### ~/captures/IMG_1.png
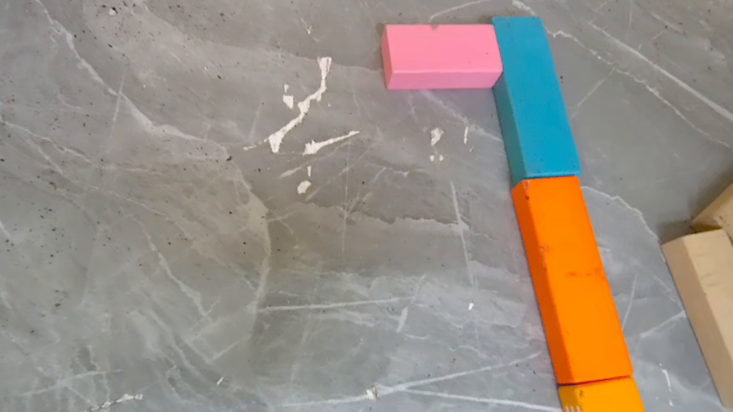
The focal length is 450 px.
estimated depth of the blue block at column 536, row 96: 0.23 m
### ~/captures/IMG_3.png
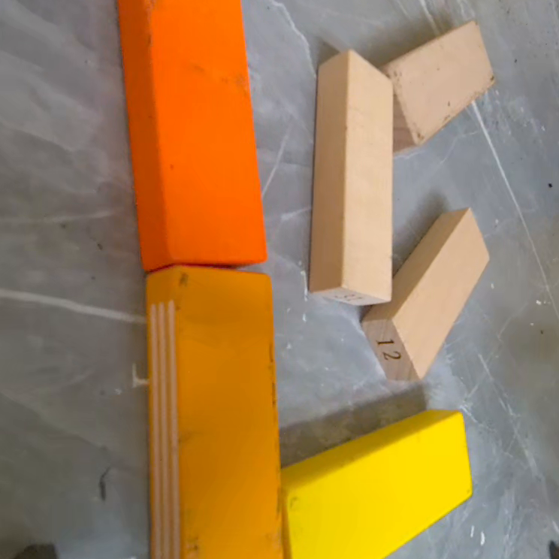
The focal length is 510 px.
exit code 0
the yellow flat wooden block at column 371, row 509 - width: 0.04 m
